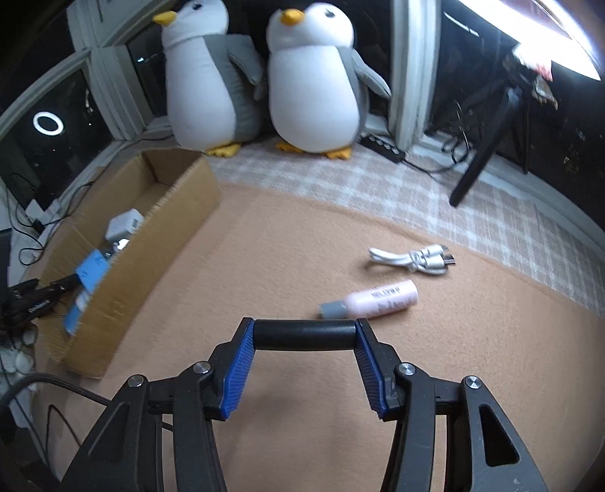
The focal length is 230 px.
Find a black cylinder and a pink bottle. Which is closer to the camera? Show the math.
Black cylinder: at (305, 336), depth ≈ 11.0 cm
Pink bottle: at (372, 303), depth ≈ 15.7 cm
Compare the depths: 11.0 < 15.7
Closer to the camera: black cylinder
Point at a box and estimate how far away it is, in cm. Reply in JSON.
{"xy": [151, 242], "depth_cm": 17.6}
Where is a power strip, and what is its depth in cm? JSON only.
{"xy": [381, 147], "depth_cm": 27.6}
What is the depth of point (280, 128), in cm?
26.3
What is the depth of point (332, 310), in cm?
16.2
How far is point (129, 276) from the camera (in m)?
0.165
